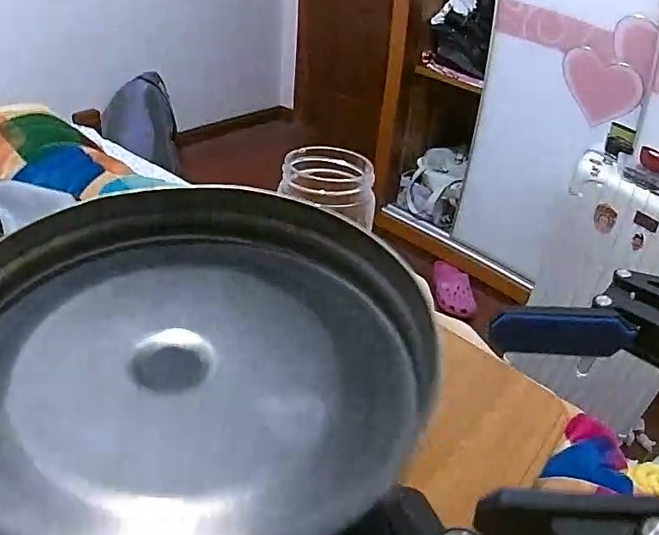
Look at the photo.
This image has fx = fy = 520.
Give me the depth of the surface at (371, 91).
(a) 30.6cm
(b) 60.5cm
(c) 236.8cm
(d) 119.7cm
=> c
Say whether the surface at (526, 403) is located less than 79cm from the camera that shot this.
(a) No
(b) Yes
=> b
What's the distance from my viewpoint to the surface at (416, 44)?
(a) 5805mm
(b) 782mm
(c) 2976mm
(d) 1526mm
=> d
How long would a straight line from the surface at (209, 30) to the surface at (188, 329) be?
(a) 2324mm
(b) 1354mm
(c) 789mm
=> a
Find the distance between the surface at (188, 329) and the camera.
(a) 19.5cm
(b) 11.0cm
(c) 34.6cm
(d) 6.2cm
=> b
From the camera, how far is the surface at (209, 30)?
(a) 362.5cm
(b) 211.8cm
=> b
